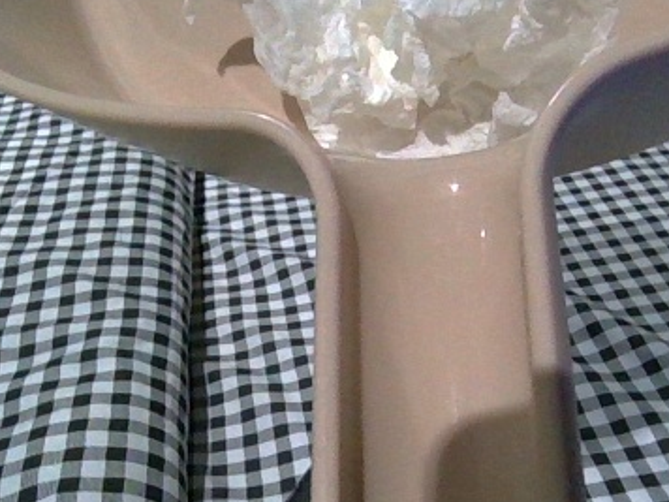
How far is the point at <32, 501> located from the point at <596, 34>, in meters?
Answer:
0.331
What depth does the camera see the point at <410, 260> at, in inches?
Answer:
3.9
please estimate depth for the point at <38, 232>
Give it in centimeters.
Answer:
55.8
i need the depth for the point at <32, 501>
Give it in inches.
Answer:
14.0
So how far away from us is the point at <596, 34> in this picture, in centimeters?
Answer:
14.5
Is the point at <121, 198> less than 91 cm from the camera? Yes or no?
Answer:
yes
